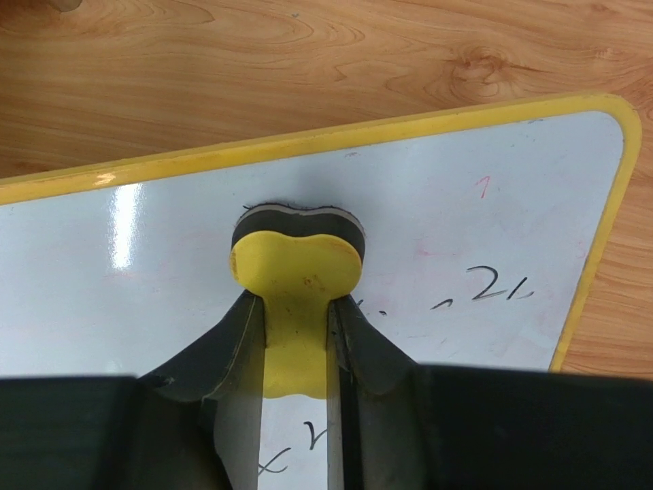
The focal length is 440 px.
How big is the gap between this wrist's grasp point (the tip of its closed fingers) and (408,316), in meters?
0.049

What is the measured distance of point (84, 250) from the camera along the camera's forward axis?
0.126 meters

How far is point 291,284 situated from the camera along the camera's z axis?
0.123m

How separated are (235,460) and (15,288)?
92 millimetres

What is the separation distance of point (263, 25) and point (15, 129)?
0.172 meters

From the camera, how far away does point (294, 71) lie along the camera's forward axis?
10.74 inches

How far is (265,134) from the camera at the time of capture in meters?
0.276

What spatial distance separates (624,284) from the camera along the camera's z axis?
0.303 meters

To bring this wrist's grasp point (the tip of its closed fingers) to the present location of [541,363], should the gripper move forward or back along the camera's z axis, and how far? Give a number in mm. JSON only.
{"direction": "forward", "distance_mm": 55}

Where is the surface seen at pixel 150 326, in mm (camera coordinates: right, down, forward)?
(-60, 28, 145)

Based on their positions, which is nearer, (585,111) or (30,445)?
(30,445)

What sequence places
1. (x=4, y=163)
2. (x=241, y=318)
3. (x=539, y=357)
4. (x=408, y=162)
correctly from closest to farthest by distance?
1. (x=241, y=318)
2. (x=408, y=162)
3. (x=539, y=357)
4. (x=4, y=163)

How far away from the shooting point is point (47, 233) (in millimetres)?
119

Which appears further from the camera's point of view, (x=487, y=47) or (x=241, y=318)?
(x=487, y=47)

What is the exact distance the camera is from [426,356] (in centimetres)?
18.4

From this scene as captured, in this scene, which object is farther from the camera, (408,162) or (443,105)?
(443,105)

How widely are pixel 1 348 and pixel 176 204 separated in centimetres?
7.6

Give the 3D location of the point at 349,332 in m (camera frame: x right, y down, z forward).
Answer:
(0.005, 0.020, 0.100)

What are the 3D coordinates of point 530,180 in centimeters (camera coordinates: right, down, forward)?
(6.3, -2.0, 14.0)

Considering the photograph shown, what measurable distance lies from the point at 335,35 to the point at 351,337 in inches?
9.07

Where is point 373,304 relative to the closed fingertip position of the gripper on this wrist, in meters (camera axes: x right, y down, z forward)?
(0.029, 0.005, 0.015)

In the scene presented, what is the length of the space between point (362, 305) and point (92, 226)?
0.314ft

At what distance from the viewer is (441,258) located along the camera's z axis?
15.4 centimetres

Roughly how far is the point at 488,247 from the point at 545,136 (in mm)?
40

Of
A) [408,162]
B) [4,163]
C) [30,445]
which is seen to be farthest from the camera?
[4,163]

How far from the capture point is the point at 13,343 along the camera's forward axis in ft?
0.437

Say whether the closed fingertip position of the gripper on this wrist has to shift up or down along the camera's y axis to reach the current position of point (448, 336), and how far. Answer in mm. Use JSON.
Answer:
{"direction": "down", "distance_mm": 20}
